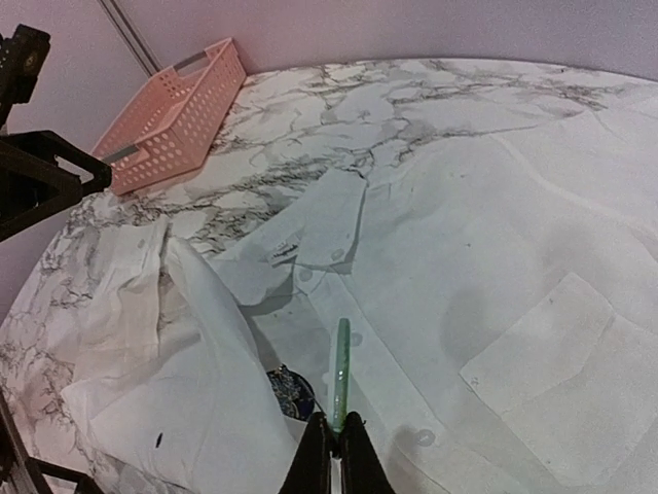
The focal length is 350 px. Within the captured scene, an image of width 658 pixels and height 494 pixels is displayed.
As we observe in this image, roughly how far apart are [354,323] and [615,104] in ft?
1.22

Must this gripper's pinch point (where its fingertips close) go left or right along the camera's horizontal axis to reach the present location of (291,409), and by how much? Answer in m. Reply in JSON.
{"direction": "left", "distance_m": 0.027}

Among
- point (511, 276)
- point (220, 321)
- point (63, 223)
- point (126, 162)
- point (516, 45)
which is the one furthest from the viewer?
point (63, 223)

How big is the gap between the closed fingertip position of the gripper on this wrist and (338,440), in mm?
15

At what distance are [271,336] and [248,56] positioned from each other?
0.54 meters

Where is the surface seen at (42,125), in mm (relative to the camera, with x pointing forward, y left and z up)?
(499, 565, 235)

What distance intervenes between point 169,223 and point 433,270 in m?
0.32

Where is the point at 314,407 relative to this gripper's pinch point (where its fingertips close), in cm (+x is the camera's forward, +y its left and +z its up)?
(12.3, 1.2, -5.4)

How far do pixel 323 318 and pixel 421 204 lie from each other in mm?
124

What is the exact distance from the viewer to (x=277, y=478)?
5.40 inches

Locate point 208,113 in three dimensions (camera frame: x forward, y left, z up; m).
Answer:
(0.471, 0.180, 0.193)

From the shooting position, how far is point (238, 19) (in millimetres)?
508

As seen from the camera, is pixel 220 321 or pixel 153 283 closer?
pixel 220 321

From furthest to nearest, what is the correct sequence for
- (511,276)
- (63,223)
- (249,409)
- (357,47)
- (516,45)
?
1. (63,223)
2. (357,47)
3. (516,45)
4. (511,276)
5. (249,409)

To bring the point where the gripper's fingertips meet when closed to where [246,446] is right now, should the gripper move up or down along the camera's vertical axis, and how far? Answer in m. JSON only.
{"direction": "down", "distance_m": 0.045}

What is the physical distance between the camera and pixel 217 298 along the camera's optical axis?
206 millimetres

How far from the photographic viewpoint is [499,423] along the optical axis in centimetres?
16.9

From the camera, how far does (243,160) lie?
42.6 cm

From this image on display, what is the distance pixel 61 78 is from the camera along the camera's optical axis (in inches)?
20.02

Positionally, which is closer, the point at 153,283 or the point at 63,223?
the point at 153,283

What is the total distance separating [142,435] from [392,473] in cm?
18.0

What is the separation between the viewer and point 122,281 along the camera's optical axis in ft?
1.17

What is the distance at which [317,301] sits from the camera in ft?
0.86

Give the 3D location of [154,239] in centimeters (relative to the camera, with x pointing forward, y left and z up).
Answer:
(37.9, 20.7, 0.7)

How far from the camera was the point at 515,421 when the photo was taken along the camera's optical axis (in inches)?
6.53

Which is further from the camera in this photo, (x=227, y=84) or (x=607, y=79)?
(x=227, y=84)

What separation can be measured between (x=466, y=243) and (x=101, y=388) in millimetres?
347
